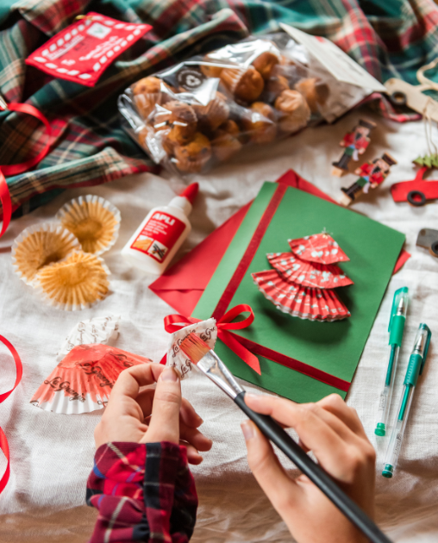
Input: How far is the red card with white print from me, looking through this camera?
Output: The camera is 53.5 centimeters from the red card with white print.
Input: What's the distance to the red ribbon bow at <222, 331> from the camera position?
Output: 46.5 centimeters from the camera.
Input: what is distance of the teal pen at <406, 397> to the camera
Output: Close to 44.8 centimeters.
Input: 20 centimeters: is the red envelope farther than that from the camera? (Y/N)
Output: Y
